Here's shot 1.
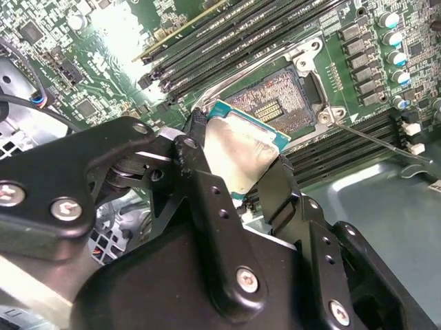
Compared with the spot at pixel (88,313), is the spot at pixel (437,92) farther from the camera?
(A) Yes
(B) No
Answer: A
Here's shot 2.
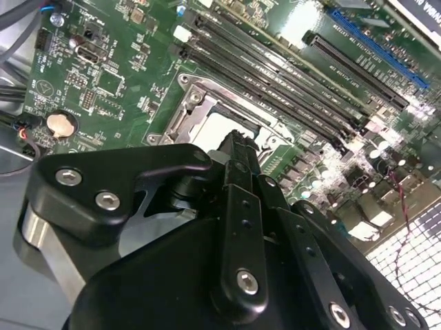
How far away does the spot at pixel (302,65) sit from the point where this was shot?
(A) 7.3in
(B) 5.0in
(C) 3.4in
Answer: A
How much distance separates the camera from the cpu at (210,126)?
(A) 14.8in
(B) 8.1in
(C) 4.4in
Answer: B
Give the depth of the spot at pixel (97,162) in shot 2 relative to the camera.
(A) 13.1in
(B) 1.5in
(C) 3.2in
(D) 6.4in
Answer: C
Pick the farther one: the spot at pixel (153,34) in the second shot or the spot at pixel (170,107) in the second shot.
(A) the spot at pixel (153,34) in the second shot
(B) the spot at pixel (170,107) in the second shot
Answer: B
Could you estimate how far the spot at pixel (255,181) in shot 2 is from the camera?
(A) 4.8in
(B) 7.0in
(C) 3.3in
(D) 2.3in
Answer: A
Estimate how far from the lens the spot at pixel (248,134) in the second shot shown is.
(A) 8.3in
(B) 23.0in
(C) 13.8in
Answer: A
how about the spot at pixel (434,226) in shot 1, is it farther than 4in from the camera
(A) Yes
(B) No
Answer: A
